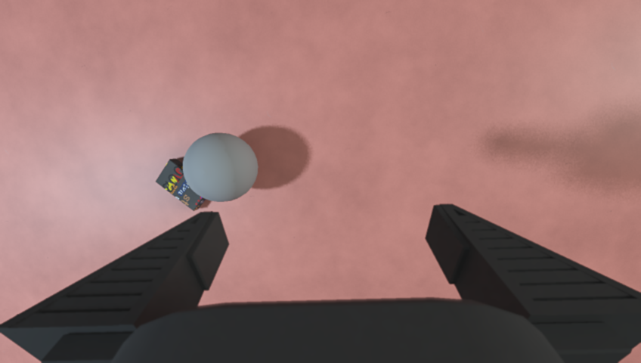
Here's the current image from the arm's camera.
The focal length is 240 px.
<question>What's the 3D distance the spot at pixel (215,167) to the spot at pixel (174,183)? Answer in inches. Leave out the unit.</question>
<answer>3.8</answer>
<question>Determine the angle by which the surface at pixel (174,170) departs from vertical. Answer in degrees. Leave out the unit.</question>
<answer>90</answer>
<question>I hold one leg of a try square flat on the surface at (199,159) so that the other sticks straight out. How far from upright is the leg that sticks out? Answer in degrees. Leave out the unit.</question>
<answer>21</answer>
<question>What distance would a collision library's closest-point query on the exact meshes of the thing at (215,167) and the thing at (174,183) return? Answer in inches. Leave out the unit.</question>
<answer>0.5</answer>
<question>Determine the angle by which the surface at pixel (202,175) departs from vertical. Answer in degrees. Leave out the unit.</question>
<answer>83</answer>
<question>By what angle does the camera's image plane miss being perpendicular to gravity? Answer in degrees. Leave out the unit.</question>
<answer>11</answer>
